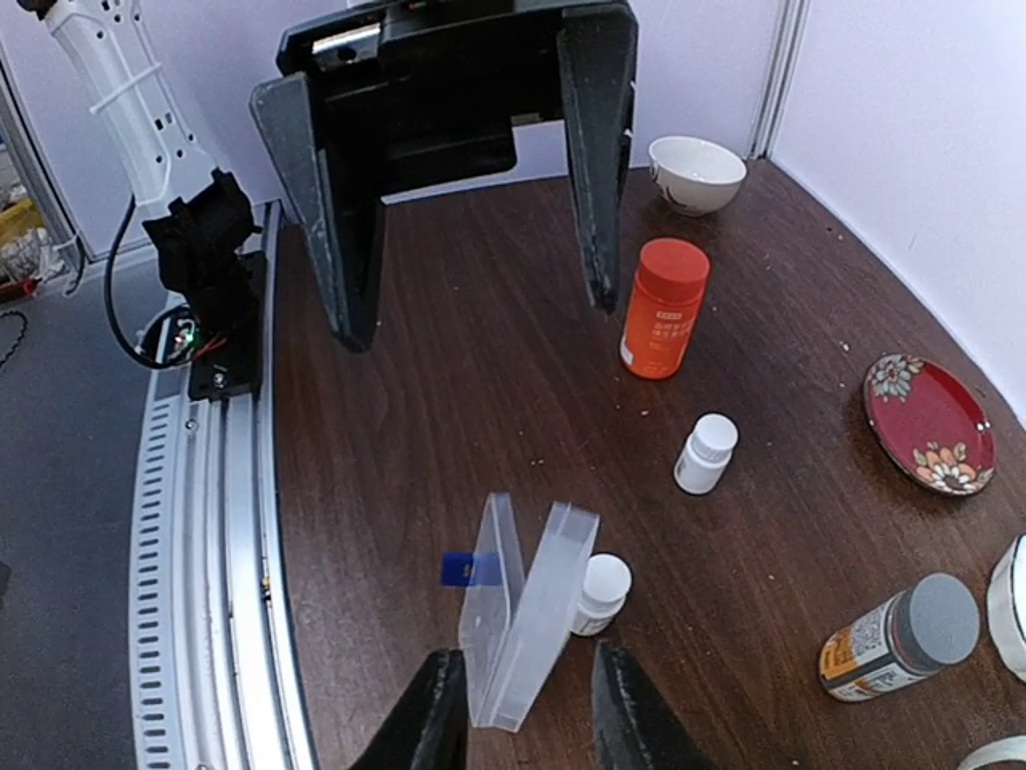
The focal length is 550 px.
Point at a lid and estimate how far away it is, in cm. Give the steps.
Location: (675, 265)
Edge pixels: (640, 264), (708, 277)
Apparent size = sqrt((708 - 640)^2 + (277 - 264)^2) = 69 px
Physical size: about 4.9 cm
Depth = focal length * physical size / apparent size = 550 * 4.9 / 69 = 39.1 cm
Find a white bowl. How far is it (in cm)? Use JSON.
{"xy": [710, 185], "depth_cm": 54.1}
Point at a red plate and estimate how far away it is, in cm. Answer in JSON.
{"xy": [927, 421], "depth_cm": 40.7}
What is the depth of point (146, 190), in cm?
33.0
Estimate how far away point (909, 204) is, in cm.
53.5
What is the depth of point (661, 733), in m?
0.063
